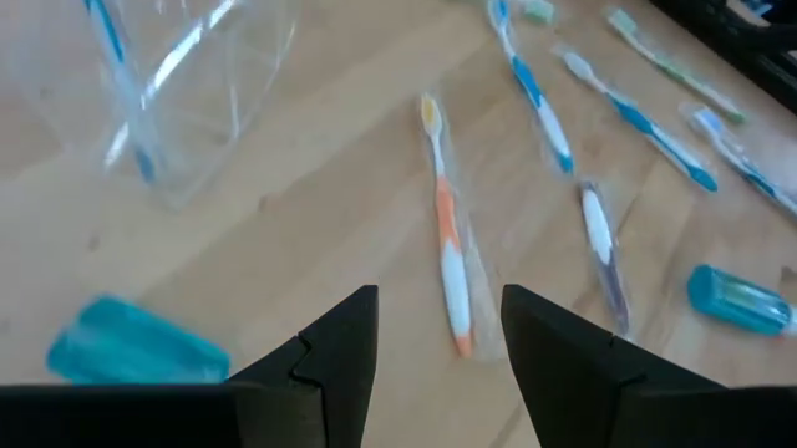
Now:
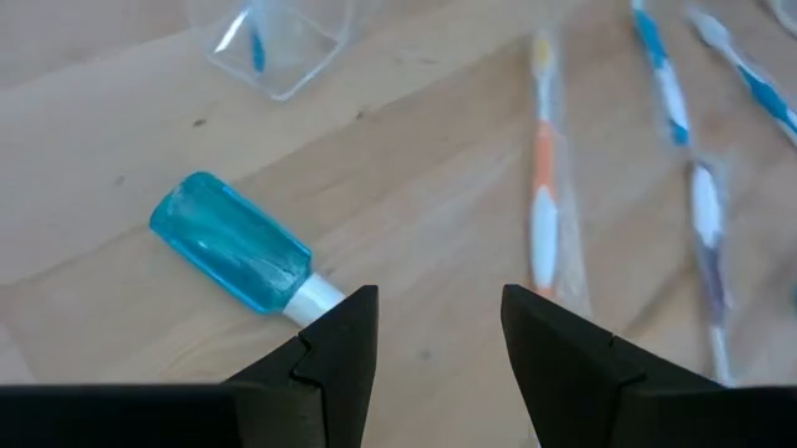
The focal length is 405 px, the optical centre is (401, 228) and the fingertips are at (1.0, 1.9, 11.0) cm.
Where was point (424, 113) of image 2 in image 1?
[325, 189]
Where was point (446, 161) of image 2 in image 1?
[353, 232]
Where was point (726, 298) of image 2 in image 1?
[628, 309]
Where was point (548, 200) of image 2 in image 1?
[454, 252]
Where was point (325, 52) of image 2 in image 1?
[220, 146]
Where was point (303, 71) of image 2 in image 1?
[199, 169]
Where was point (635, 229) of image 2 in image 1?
[540, 261]
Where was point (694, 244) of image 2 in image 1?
[594, 263]
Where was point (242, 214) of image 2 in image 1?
[148, 333]
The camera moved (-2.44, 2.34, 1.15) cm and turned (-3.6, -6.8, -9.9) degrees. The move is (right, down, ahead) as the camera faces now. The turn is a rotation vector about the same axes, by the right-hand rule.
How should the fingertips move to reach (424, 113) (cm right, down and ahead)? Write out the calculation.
Same point in image 1: (325, 189)
Lens distortion: small
With the camera's turn undone = (325, 189) rotated by (3.6, 6.8, 9.9) degrees = (383, 156)
Shift in y = 156 − 113 = 43 px
Pixels from centre = 156 − 228 = -72 px
Depth = (focal length × move down − pixels from centre × move ahead) / shift = (405 × 2.34 − (-72) × 1.15) / 43 = (947.7 − (-82.8)) / 43 = 1030.5 / 43 = 24.0 cm
Right of the camera = (x − centre x) × depth / focal length = (424 − 401) × 24.0 / 405 = 1.4 cm
Down from the camera = (y − centre y) × depth / focal length = (113 − 228) × 24.0 / 405 = -6.8 cm
Offset = (right, down, depth) − fingertips = (1.4, -6.8, 24.0) − (1.0, 1.9, 11.0) = (0.4, -8.7, 13.0) cm
Between the fingers? no
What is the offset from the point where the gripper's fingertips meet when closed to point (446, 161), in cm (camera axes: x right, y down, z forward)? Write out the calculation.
Same point in image 1: (353, 232)
Lens distortion: small
With the camera's turn undone = (353, 232) rotated by (3.6, 6.8, 9.9) degrees = (403, 203)
Shift in x = 403 − 446 = -43 px
Pixels from centre = 403 − 401 = 2 px
Depth = (focal length × move right − pixels from centre × move ahead) / shift = (405 × (-2.44) − 2 × 1.15) / (-43) = (-988.2 − 2.3) / (-43) = -990.5 / (-43) = 23.0 cm
Right of the camera = (x − centre x) × depth / focal length = (446 − 401) × 23.0 / 405 = 2.6 cm
Down from the camera = (y − centre y) × depth / focal length = (161 − 228) × 23.0 / 405 = -3.8 cm
Offset = (right, down, depth) − fingertips = (2.6, -3.8, 23.0) − (1.0, 1.9, 11.0) = (1.6, -5.7, 12.0) cm
Between the fingers? no
